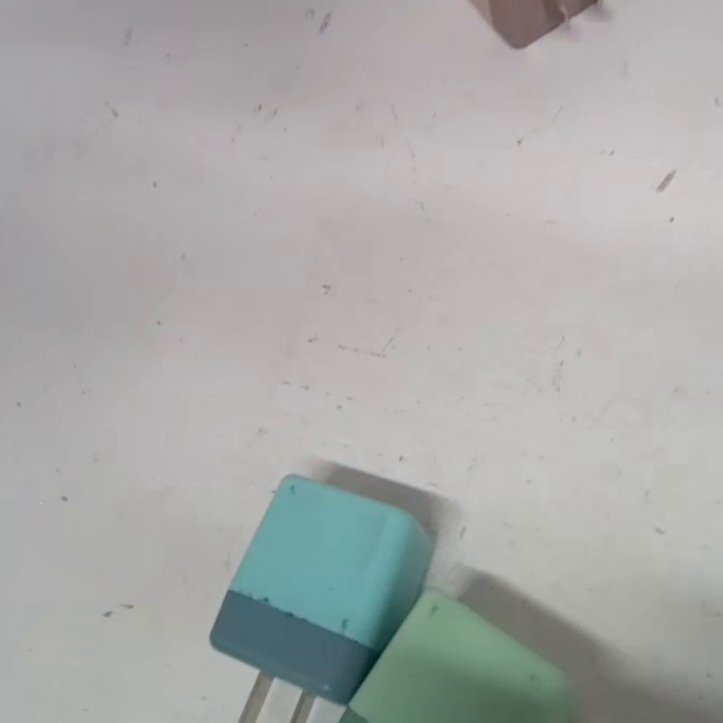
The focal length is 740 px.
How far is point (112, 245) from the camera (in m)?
0.279
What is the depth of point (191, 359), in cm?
24.8
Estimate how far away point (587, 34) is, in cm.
25.9
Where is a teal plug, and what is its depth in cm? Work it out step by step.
Location: (329, 575)
Edges: (232, 581), (378, 653)
Apparent size = √((378 - 232)² + (653 - 581)²) = 163 px
Real size ≈ 4.1 cm
Distance = focal length × real size / apparent size = 740 × 4.1 / 163 = 18.6 cm
